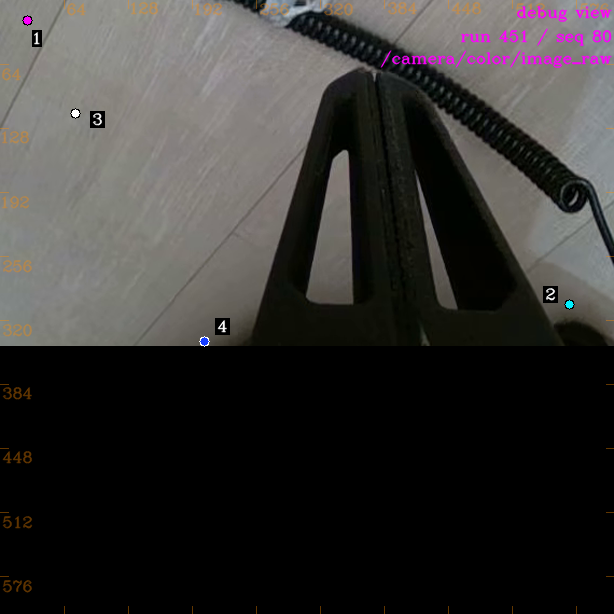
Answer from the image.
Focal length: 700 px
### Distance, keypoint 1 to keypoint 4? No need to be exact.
The vector from keypoint 1 to keypoint 4 has a length of 331 mm.

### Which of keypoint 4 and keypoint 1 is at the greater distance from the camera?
Of keypoint 4 and keypoint 1, the more remote from the camera is keypoint 4.

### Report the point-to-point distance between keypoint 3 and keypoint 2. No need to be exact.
distance from keypoint 3 to keypoint 2 is roughly 417 mm

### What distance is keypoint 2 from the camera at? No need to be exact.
Keypoint 2 appears at a camera distance of 558 mm.

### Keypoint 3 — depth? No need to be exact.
Along the camera's viewing axis, keypoint 3 is 545 mm out.

